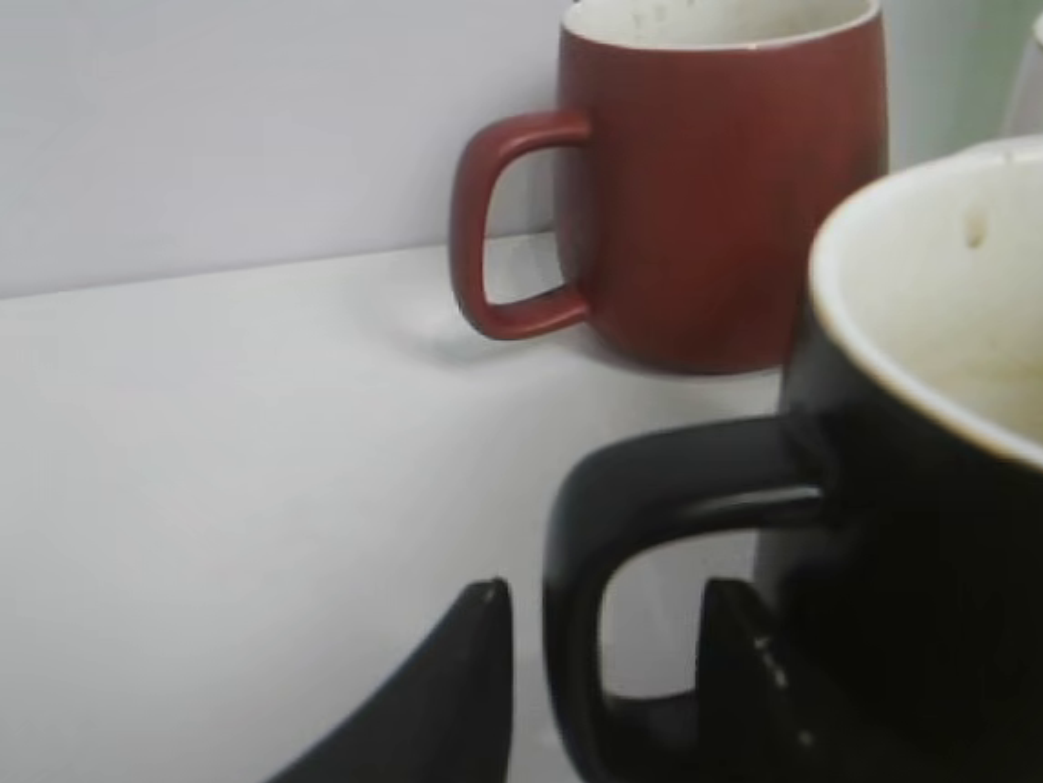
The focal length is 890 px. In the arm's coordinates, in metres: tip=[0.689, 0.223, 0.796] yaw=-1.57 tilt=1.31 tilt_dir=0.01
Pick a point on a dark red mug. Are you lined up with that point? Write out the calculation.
Dark red mug: at (719, 184)
Spot straight below the gripper: (602, 671)
Error right in the image ≈ 0.029 m
Error up in the image ≈ 0.116 m
Image right, in the arm's axes = (cos(yaw), sin(yaw)) = (cos(-1.57), sin(-1.57)) = (0.001, -1.000)
Image up, in the arm's axes = (-sin(yaw), cos(yaw)) = (1.000, 0.001)
Move = error right * image right + error up * image up = 0.029 * (0.001, -1.000) + 0.116 * (1.000, 0.001) = (0.116, -0.029) m
New position = tip + move = (0.689, 0.223) + (0.116, -0.029) = (0.805, 0.194) m
Length of the move = sqrt(0.116^2 + (-0.029)^2) = 0.120 m
Lined up (within 0.02 m)? 0.120 >= 0.02, so no
